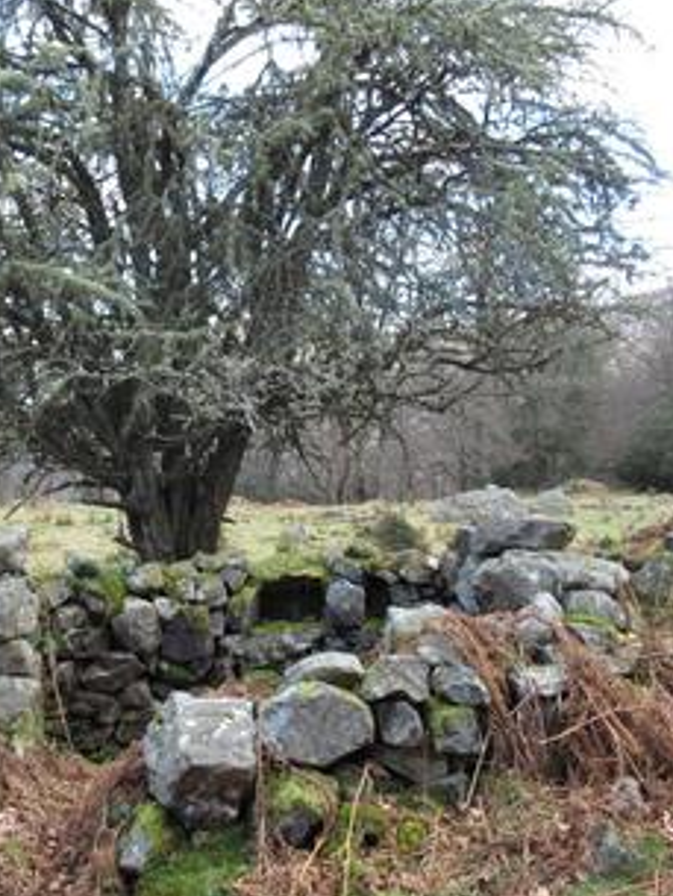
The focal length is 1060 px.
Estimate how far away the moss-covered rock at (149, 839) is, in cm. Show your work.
Edge pixels: (163, 809), (126, 876)
Actual size ≈ 29.8 cm
Size in the image = √((163 − 126)² + (876 − 809)²) = 77 px
Distance = focal length × actual size ÷ size in the image = 1060 × 29.8 ÷ 77 = 410.2 cm
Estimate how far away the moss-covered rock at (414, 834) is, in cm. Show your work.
Edge pixels: (412, 814), (412, 855)
Actual size ≈ 16.1 cm
Size in the image = 855 − 814 = 41 px
Distance = focal length × actual size ÷ size in the image = 1060 × 16.1 ÷ 41 = 416.2 cm
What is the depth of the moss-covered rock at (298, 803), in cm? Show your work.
Edge pixels: (302, 768), (302, 848)
Actual size ≈ 30.8 cm
Size in the image = 848 − 768 = 80 px
Distance = focal length × actual size ÷ size in the image = 1060 × 30.8 ÷ 80 = 408.1 cm
